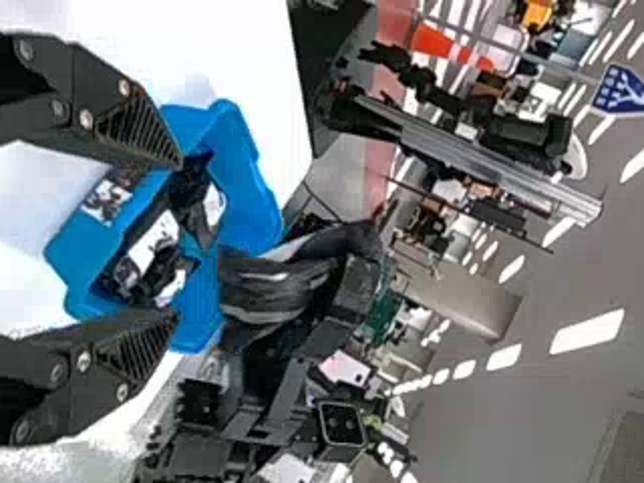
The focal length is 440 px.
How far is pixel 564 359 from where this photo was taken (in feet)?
14.57

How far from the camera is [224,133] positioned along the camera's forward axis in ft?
1.47

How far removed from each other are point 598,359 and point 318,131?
340.6cm

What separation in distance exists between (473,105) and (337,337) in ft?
5.33

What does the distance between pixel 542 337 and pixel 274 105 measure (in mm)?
5579

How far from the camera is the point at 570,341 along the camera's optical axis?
4.47 m

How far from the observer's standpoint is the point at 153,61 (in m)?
0.39

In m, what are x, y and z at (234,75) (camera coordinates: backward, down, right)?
(-0.512, -0.196, -0.103)

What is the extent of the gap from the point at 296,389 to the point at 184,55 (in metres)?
0.33

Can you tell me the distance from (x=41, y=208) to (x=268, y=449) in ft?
0.94

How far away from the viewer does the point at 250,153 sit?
1.592 feet

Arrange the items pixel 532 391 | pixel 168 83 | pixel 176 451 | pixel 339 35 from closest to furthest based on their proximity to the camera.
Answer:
pixel 176 451 → pixel 168 83 → pixel 339 35 → pixel 532 391

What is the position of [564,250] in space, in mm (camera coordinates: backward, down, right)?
(-6082, 127, 3405)

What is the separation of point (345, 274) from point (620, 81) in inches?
150.15

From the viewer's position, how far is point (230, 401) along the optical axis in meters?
0.33

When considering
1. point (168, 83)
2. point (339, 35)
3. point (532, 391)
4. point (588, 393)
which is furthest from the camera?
point (532, 391)

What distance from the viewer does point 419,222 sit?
8.85 metres

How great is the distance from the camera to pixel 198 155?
47.9 centimetres

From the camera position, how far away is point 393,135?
1976mm

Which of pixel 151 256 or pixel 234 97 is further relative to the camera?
pixel 234 97

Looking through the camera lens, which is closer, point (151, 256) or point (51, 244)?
point (51, 244)

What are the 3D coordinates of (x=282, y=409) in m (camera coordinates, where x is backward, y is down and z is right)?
(-0.308, 0.119, -0.028)

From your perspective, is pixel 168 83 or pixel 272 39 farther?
pixel 272 39
